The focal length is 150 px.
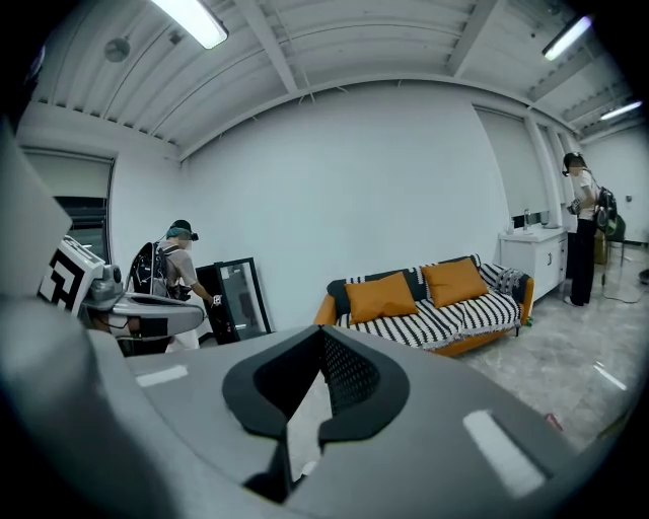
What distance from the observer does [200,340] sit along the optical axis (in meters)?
1.699

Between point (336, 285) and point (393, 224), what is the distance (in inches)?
30.79

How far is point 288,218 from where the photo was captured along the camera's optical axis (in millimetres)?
1504

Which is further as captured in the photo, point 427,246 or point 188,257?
point 427,246

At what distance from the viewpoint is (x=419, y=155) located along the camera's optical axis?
1196 mm

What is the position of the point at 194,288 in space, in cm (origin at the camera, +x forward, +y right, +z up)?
(107.7, -111.7, -27.4)

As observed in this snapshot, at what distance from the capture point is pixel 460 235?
1201 millimetres

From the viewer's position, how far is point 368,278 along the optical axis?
4.478ft

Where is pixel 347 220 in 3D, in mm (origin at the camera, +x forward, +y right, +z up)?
(1402, 218, 339)

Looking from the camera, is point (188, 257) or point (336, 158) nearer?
point (188, 257)

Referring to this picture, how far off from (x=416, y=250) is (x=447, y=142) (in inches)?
48.22

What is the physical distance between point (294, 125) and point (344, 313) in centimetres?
204.9

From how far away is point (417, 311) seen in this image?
1.002m

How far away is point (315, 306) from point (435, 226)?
142.3 centimetres

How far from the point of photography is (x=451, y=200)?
3.882 feet

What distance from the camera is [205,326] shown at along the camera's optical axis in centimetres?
184.0

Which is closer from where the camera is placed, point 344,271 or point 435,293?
point 435,293

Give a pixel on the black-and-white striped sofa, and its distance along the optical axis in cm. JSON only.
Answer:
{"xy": [446, 325], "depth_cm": 78.2}
